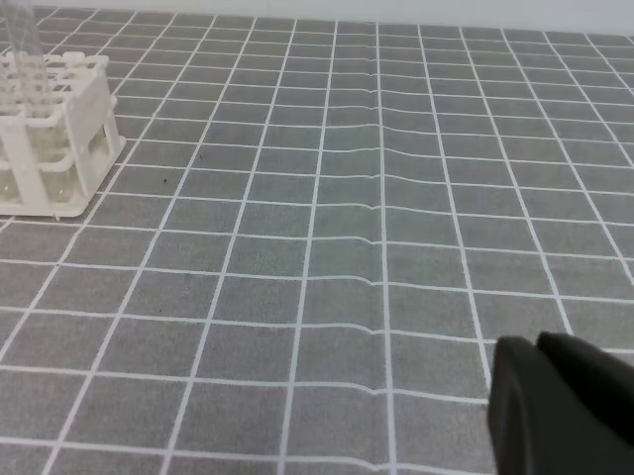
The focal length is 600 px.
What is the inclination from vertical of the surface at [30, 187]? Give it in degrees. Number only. 0
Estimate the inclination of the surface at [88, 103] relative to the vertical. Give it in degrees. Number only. 2
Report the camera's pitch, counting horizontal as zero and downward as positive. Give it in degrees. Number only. 36
